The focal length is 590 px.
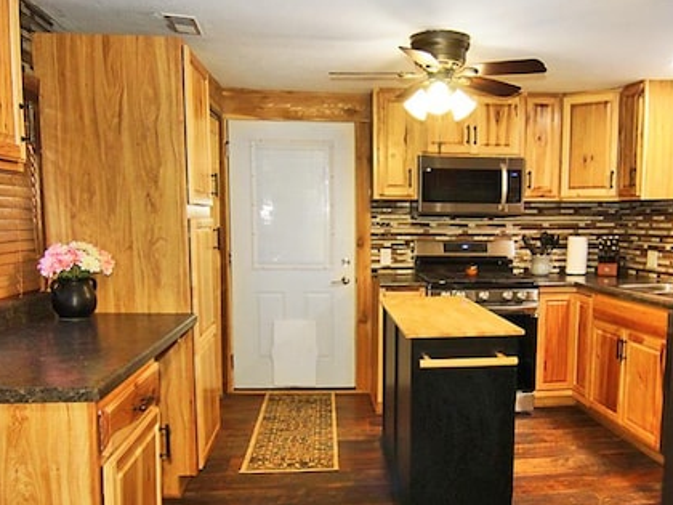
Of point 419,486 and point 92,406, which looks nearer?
point 92,406

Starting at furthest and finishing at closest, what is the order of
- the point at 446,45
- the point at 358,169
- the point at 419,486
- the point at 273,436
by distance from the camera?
the point at 358,169, the point at 273,436, the point at 446,45, the point at 419,486

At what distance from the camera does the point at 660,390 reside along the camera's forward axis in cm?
299

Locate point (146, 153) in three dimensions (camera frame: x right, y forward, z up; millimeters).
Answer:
(-858, 2864, 451)

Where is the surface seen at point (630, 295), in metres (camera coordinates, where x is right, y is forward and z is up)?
(1.71, 3.26, -0.25)

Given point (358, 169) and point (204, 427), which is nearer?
point (204, 427)

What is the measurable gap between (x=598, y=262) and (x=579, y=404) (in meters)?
1.09

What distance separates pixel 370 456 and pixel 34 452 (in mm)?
2081

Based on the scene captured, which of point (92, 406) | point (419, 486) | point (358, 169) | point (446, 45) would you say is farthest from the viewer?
point (358, 169)

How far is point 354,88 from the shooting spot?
14.0 ft

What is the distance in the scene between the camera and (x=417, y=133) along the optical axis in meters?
4.19

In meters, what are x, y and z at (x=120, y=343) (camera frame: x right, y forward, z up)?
(-0.75, 2.19, -0.33)

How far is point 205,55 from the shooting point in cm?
349

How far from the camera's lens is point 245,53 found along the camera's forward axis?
3.42 meters

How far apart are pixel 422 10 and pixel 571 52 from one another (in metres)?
1.07

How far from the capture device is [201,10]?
2.75 m

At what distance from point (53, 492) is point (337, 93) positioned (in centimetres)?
338

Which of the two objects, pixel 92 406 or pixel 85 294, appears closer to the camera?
pixel 92 406

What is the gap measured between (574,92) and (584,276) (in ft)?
4.37

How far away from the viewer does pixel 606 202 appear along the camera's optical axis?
4477 millimetres

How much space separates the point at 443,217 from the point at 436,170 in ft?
1.62

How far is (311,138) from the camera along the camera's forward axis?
4474 mm

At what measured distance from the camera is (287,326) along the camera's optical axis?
457 cm
